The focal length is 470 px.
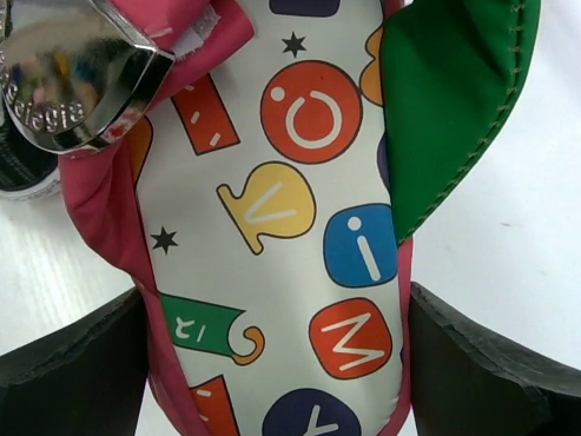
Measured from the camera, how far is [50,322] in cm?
30.5

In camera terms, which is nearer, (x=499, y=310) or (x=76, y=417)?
(x=76, y=417)

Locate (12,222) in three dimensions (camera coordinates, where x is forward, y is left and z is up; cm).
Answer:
(32.1, 19.2, -0.3)

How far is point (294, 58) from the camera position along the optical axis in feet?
0.377

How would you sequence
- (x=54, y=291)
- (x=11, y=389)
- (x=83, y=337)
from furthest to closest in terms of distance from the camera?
(x=54, y=291) → (x=83, y=337) → (x=11, y=389)

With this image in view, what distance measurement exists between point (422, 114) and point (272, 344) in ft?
0.220

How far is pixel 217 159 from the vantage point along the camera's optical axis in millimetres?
114

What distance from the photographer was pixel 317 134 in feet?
0.379

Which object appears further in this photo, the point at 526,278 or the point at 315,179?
the point at 526,278

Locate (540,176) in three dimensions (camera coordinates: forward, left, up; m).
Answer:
(0.361, -0.195, 0.033)

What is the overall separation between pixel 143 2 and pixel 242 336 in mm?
76

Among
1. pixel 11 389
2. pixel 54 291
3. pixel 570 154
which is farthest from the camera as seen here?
pixel 570 154

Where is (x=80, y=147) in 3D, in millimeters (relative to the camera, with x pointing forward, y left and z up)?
(86, 39, 13)

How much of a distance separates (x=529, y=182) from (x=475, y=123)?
0.290 meters

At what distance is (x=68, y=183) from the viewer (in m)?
0.098

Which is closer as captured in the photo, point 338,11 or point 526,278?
point 338,11

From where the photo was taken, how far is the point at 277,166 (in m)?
0.114

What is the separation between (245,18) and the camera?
0.292 ft

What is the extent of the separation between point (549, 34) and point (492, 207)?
17.2cm

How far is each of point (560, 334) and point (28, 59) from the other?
14.15 inches

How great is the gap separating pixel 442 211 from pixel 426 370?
25.1 cm

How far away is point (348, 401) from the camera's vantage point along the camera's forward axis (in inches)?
4.63

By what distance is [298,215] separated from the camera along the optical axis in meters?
0.115
